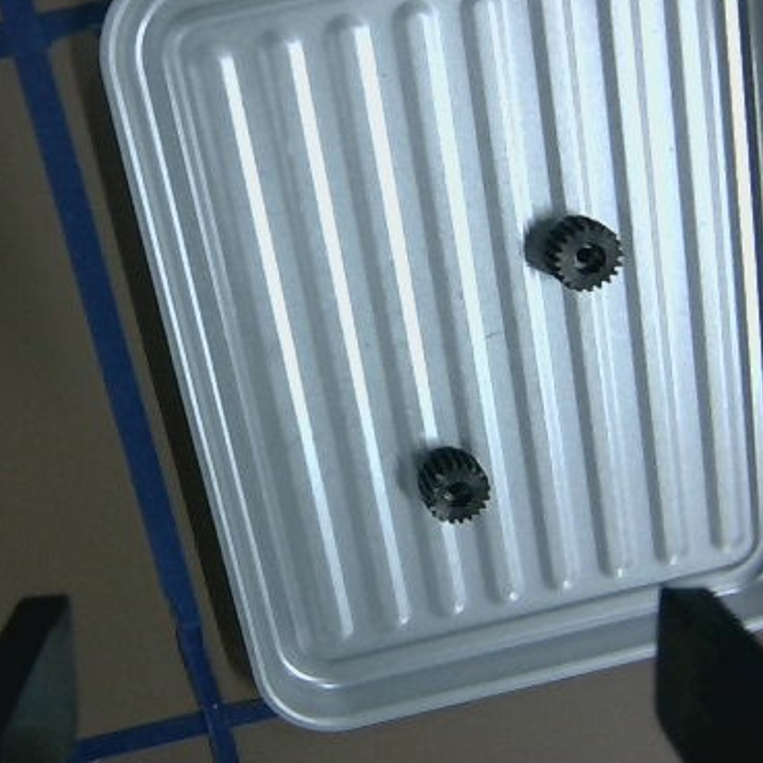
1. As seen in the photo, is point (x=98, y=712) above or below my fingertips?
Point (x=98, y=712) appears below the fingertips in the photo.
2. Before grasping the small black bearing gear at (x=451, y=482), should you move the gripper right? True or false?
true
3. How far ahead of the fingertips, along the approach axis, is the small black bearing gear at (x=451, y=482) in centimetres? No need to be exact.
14 centimetres along the approach axis.
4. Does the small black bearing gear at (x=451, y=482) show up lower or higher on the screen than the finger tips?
In the picture, the small black bearing gear at (x=451, y=482) appears higher than the finger tips.
